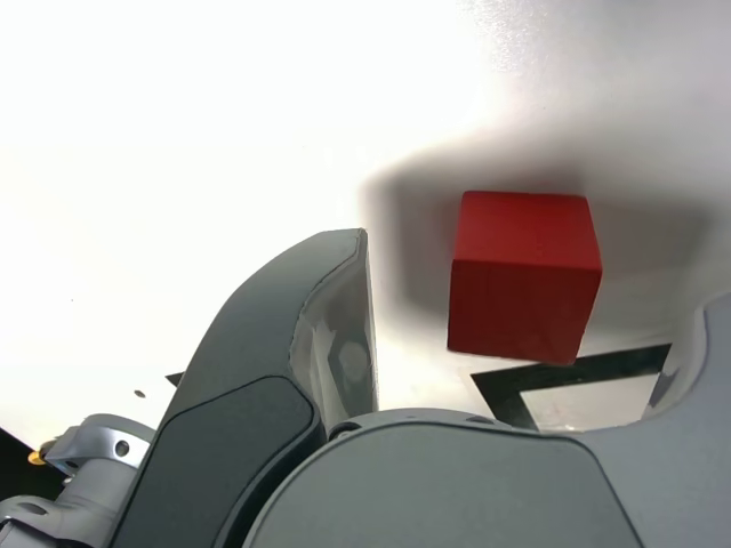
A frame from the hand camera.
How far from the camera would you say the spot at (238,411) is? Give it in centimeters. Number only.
7.1
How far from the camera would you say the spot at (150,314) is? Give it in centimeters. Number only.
24.8
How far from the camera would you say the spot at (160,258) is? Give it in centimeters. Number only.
21.6
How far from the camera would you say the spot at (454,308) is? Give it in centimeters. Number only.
13.7
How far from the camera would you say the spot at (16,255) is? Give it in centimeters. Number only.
24.4
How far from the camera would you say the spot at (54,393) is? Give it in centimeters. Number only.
34.9
